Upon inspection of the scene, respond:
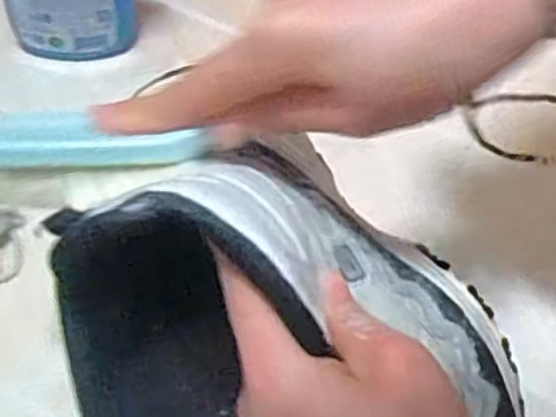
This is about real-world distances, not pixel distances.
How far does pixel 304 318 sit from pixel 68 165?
10.1 centimetres

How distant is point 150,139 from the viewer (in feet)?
0.875

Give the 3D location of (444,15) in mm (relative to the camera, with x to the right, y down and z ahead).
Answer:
(51, -59, 232)

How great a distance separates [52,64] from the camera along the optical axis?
54.1 cm

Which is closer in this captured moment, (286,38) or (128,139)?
(286,38)

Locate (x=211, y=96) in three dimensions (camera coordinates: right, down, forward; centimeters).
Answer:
(-2.3, -3.8, 25.4)

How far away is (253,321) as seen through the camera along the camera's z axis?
0.792ft

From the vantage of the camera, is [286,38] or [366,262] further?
[366,262]

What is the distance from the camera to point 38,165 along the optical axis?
263 millimetres

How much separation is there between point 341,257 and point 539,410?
20.9 centimetres

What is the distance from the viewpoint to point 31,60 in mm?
539

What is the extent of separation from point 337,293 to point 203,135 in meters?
0.076

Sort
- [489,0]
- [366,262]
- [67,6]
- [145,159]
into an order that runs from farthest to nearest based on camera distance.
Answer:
1. [67,6]
2. [366,262]
3. [145,159]
4. [489,0]

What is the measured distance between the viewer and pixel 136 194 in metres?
0.249

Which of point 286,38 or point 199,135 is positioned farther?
point 199,135

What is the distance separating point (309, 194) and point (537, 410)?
22.9 centimetres

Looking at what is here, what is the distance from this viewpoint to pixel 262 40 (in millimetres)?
237

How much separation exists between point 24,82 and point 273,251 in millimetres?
361

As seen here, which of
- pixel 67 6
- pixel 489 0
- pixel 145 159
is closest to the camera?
pixel 489 0

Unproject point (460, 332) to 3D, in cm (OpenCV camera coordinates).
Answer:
(8.0, 5.4, 33.3)

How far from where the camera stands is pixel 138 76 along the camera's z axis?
1.788 feet

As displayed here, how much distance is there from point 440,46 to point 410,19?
12 millimetres

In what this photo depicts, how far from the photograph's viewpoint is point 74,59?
0.542m
